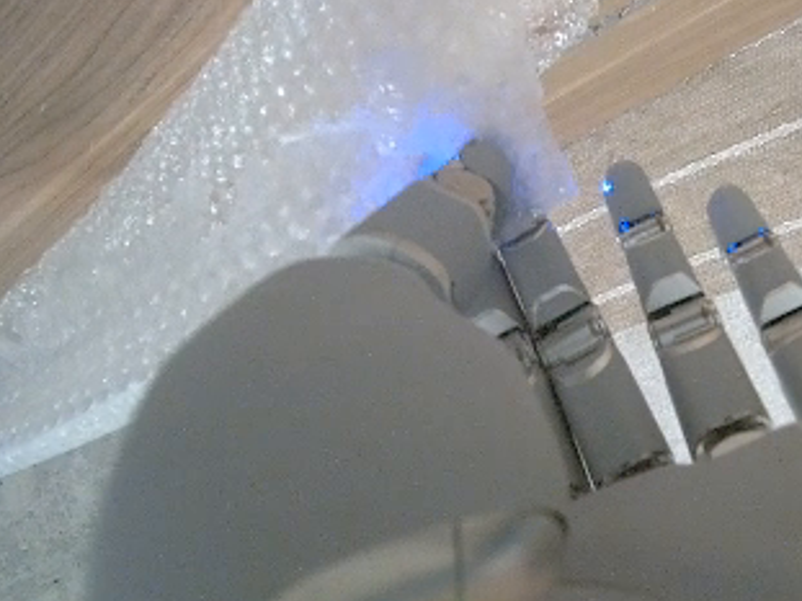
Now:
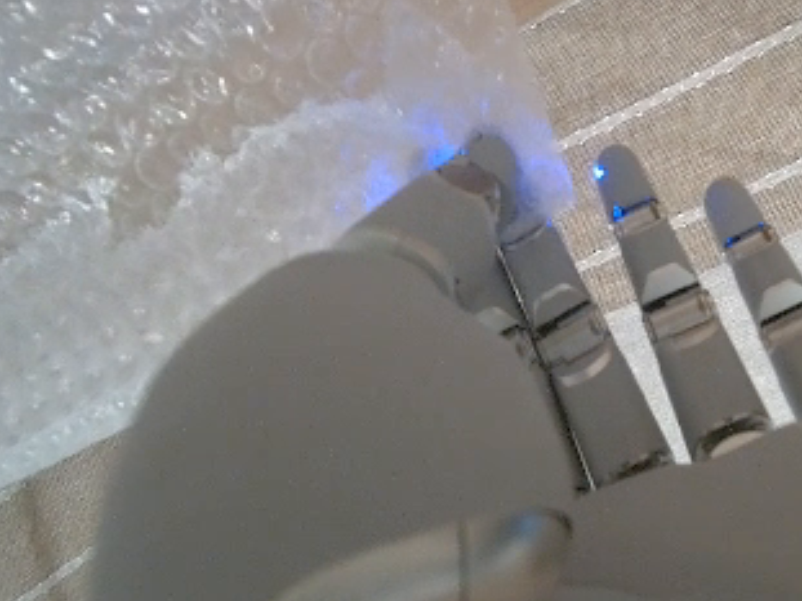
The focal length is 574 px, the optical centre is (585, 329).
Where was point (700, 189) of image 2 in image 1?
out of view
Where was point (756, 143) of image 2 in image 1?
out of view
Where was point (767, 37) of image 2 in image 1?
out of view
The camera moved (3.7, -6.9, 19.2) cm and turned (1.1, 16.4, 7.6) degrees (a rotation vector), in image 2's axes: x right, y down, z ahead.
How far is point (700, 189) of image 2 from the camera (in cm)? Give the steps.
Match in image 1: out of view, so can't triangulate
Estimated depth: about 56.5 cm
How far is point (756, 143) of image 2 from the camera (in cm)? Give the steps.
Match in image 1: out of view, so can't triangulate
Estimated depth: about 55.1 cm
